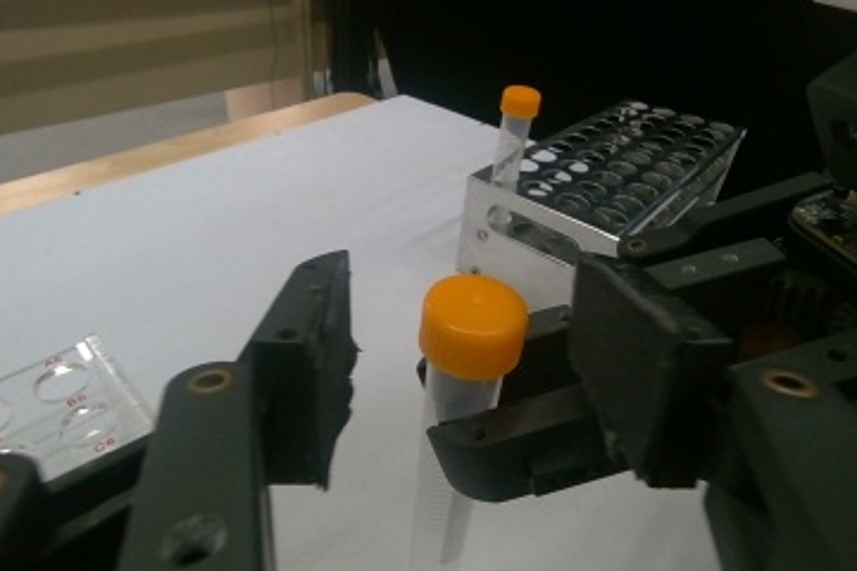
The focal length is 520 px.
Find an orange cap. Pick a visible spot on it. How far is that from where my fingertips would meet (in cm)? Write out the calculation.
Where the fingertips would meet: at (455, 294), depth: about 11.2 cm
Orange cap: at (474, 324), depth: about 9.8 cm
Forward = object depth - fingertip depth = 9.8 - 11.2 = -1.4 cm
Right of the fingertips: about 0.3 cm
Down from the fingertips: about 0.5 cm
Distance = sqrt(forward^2 + right^2 + down^2) = sqrt((-1.4)^2 + 0.3^2 + 0.5^2) = 1.5 cm
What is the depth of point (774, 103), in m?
0.853
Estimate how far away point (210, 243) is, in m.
0.376
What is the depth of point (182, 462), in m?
0.057
